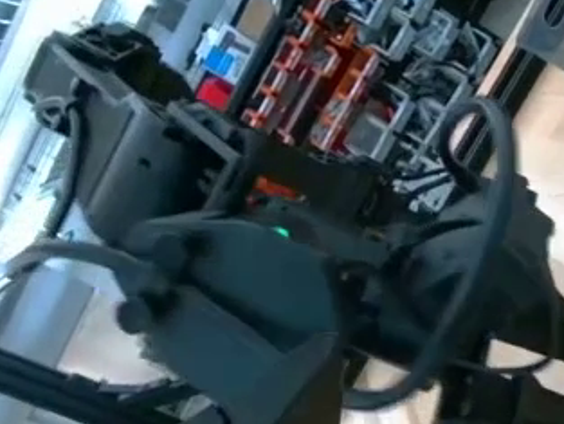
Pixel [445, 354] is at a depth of 9.5 in.
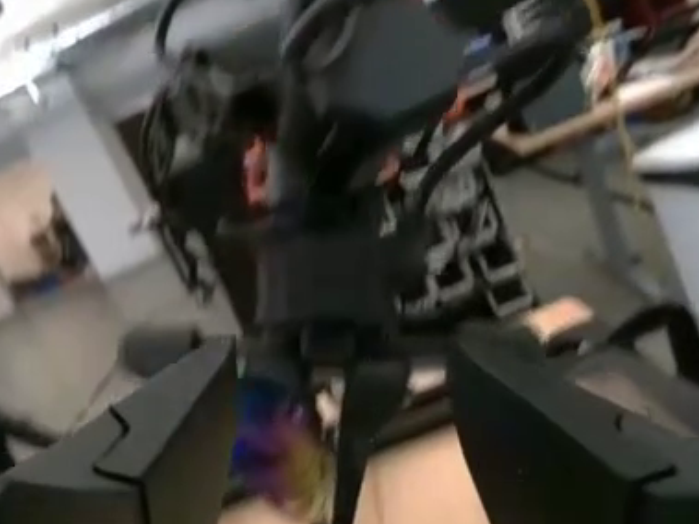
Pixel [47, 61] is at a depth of 173.4 in.
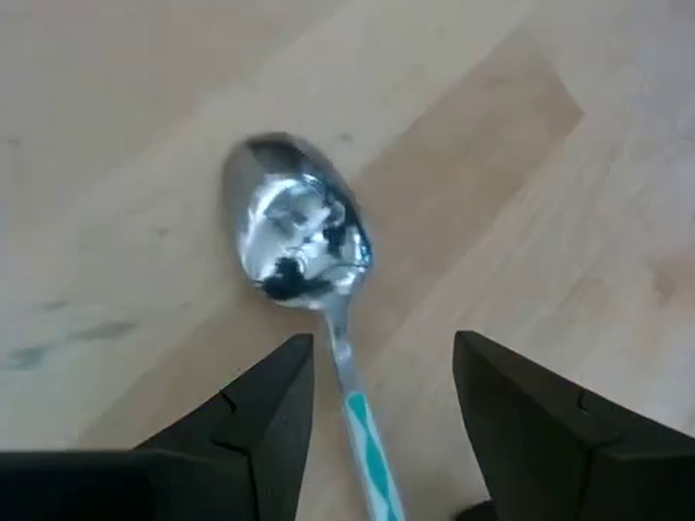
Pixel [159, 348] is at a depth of 5.1 in.
